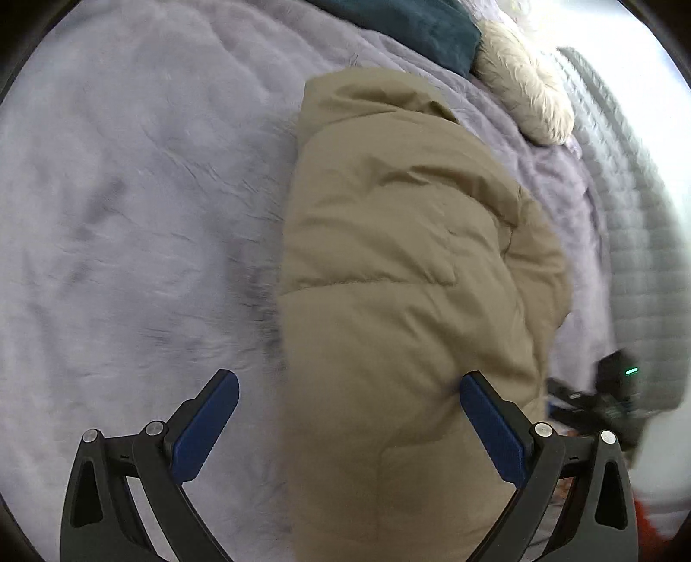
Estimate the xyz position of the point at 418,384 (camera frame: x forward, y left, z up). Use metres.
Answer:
(0.105, -0.030, -0.038)

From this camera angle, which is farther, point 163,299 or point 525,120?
point 525,120

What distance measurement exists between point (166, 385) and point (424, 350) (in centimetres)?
15.5

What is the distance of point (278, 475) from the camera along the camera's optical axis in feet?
0.493

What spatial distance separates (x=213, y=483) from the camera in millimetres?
127

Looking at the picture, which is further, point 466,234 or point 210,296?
point 210,296

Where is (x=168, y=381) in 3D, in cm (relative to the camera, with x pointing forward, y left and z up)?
(13.6, 11.5, -5.6)

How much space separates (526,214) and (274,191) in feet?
0.613

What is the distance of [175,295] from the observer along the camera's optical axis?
148 mm

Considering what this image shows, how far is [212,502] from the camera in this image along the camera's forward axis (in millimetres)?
122

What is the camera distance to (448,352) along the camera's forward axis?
10.8 centimetres

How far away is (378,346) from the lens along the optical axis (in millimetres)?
108

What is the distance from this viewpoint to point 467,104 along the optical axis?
1.117ft

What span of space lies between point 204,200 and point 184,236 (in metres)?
0.031

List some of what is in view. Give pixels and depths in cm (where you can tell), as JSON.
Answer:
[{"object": "tan puffer jacket", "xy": [397, 268], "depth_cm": 11.2}, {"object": "quilted grey cover", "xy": [626, 215]}, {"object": "grey fleece blanket", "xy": [129, 194], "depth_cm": 13.3}, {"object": "dark teal garment", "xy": [414, 26]}]

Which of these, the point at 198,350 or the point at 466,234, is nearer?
the point at 466,234

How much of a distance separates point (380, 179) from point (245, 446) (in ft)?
0.590

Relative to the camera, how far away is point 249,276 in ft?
0.581
